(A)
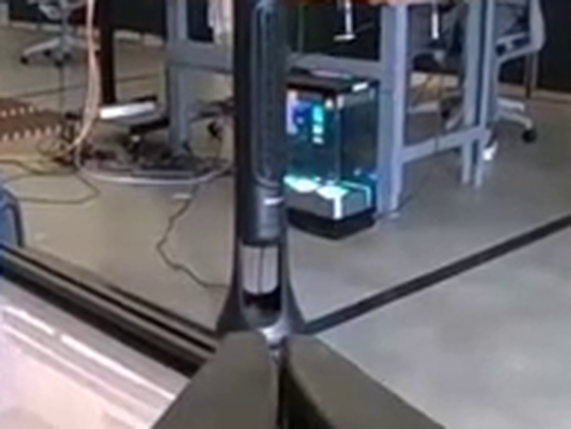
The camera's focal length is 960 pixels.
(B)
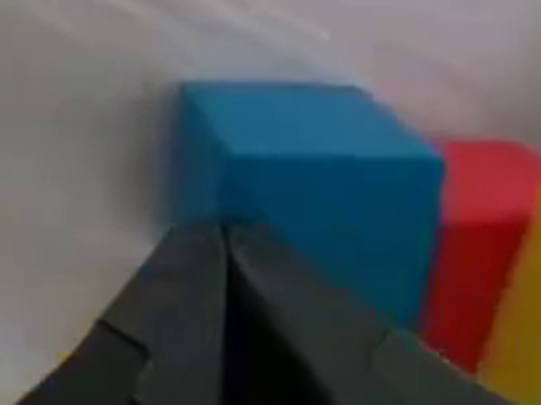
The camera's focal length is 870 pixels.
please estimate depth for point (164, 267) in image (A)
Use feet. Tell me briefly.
The depth of point (164, 267) in image (A) is 10.0 feet.
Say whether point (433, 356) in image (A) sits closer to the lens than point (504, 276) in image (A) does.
Yep.
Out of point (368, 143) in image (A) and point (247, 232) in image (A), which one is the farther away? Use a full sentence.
Given point (368, 143) in image (A) and point (247, 232) in image (A), the farther one from the lens is point (368, 143) in image (A).
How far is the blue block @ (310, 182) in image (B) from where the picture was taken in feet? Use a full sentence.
Looking through the camera, the blue block @ (310, 182) in image (B) is about 0.4 feet away.
